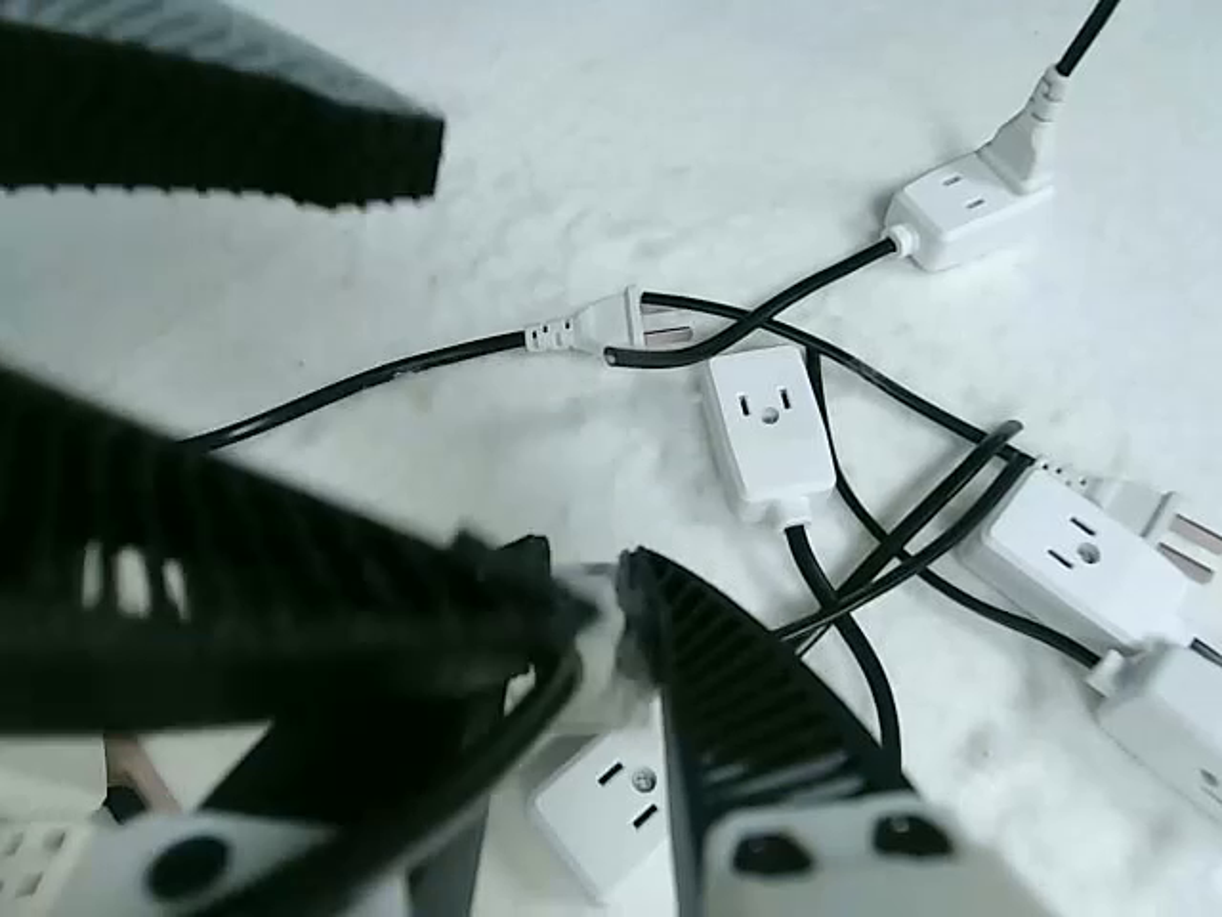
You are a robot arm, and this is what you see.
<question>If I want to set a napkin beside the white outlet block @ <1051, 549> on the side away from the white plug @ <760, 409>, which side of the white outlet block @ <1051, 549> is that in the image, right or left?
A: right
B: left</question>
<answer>A</answer>
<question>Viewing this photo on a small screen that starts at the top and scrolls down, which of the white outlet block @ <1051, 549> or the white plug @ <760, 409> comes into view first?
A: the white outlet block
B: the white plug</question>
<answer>B</answer>
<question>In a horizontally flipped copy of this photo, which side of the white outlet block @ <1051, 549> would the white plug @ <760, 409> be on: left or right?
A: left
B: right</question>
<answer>B</answer>
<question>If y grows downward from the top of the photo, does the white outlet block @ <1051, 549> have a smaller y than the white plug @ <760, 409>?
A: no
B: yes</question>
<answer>A</answer>
